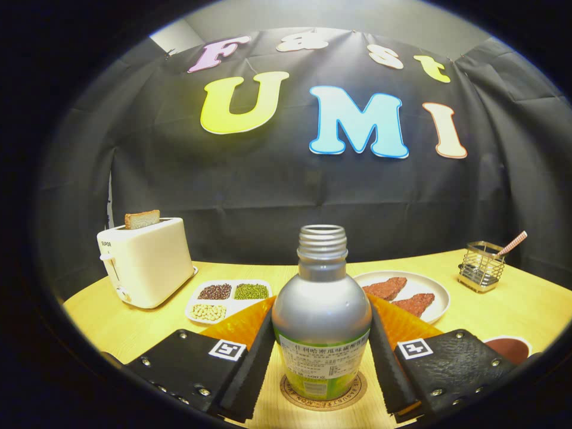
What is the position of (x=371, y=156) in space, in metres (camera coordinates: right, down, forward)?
(0.247, -0.204, 0.520)

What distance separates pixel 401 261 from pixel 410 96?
699 mm

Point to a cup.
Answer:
[509,347]

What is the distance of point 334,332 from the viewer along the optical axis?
3.27 inches

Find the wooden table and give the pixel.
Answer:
[114,322]

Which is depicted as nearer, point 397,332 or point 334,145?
point 397,332

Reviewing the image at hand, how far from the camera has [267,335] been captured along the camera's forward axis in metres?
0.10

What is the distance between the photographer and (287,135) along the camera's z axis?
52.6cm

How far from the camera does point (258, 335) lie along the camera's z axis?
0.09 meters

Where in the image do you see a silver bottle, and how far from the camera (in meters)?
[322,310], 0.089 meters

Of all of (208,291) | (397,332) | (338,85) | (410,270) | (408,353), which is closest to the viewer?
(408,353)

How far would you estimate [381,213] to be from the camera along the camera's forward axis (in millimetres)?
533

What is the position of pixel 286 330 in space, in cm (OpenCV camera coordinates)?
(-0.3, 7.5, 9.3)

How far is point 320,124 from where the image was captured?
1.697 feet

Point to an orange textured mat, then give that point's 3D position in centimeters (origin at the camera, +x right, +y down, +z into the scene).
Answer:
(239, 325), at (-3.1, 7.4, 9.8)

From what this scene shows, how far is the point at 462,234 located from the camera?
527mm

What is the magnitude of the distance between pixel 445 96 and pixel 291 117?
0.72 metres

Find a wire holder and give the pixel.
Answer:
(480, 267)

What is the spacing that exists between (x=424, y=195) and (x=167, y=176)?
855 millimetres

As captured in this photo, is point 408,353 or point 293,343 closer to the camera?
point 408,353

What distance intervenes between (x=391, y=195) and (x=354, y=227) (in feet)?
0.54

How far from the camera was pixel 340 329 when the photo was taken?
8.4cm

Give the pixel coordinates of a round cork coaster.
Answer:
(325, 404)
